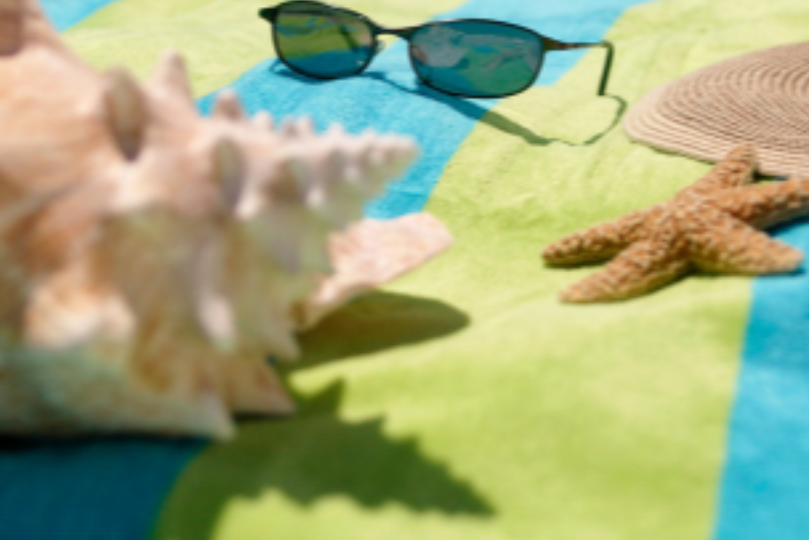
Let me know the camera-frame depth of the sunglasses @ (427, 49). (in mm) 644 millimetres
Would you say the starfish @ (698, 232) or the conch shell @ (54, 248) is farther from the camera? the starfish
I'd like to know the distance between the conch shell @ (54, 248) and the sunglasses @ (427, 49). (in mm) 303 millimetres
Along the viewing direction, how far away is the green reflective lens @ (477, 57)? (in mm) 638 millimetres
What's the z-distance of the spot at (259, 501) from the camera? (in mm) 358 millimetres
